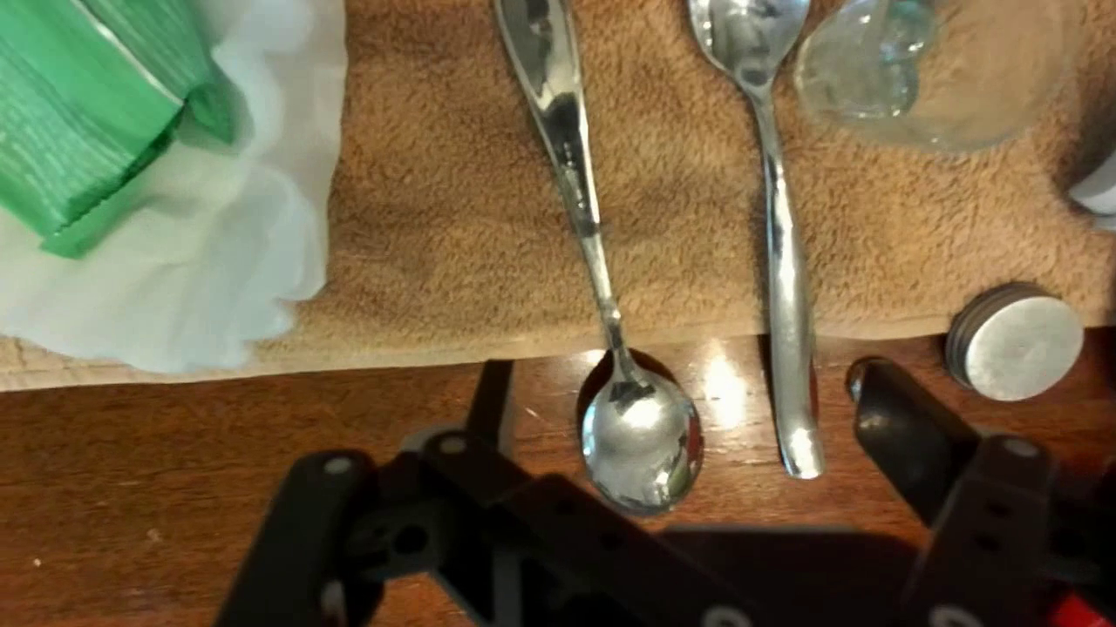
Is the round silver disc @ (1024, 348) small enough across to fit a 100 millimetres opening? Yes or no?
yes
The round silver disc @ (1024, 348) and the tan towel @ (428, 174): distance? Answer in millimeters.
218 millimetres
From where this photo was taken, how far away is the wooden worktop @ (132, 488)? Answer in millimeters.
236 millimetres
